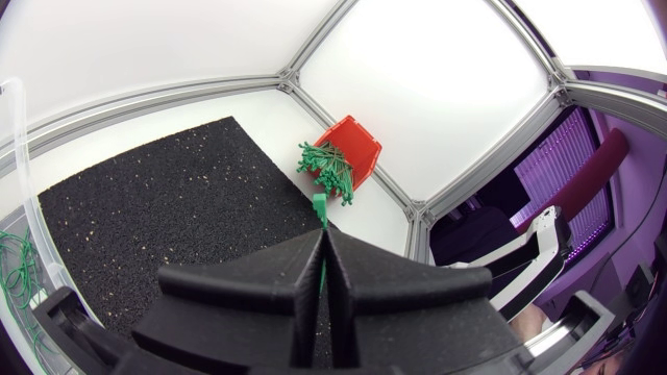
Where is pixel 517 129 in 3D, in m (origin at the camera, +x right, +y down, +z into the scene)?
(0.640, -0.133, 0.579)

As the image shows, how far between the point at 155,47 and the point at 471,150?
3.031 ft

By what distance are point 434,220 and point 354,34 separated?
0.71 m

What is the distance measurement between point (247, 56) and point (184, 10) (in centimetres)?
29.0

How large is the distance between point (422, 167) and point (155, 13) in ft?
2.85

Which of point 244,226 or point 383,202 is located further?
point 383,202

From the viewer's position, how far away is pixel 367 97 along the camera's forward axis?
0.78 meters

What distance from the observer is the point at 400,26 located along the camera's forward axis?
0.64 metres

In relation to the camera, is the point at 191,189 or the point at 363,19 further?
the point at 363,19

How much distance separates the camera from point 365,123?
2.664 ft

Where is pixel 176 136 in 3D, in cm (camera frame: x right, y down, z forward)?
(-27.7, -6.2, 38.1)

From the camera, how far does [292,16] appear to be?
22.32 inches

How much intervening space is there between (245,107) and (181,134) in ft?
0.80

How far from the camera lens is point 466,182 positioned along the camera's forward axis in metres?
0.71

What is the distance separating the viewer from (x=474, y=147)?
0.69m

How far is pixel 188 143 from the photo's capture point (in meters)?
0.39

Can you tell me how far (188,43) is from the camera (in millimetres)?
376

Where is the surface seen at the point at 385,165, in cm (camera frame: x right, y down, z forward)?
(22.3, -1.8, 84.0)

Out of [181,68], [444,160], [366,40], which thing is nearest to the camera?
[181,68]

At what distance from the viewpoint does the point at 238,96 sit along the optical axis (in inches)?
24.46

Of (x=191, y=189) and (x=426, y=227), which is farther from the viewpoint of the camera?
(x=426, y=227)

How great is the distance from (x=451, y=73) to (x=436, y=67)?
5.6 centimetres

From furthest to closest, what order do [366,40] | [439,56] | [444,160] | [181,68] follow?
[444,160], [366,40], [439,56], [181,68]
